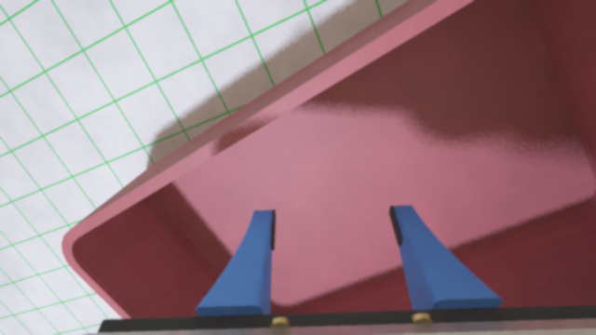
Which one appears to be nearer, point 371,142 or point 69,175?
point 371,142

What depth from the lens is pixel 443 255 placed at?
10.1 centimetres

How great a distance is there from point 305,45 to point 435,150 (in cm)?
9.2

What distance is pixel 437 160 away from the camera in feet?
0.64

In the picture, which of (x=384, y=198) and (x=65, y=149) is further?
(x=65, y=149)

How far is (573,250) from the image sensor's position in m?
0.17

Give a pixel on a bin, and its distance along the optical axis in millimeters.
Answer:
(371, 145), 198 millimeters

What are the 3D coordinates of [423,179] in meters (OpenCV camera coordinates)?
(0.073, 0.007, 0.202)

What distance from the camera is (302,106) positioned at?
19.5 cm

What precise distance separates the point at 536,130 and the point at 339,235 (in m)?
0.13

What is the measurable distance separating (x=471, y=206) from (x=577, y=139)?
0.203 feet

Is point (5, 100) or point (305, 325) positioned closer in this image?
point (305, 325)

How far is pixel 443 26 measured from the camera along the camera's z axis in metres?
0.17

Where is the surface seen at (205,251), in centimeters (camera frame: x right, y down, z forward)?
(-6.7, 6.1, 25.2)

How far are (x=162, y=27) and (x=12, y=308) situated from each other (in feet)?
1.03

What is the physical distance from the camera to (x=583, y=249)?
6.80 inches

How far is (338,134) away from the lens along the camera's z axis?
0.20 metres

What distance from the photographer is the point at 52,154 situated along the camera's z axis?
0.24 m
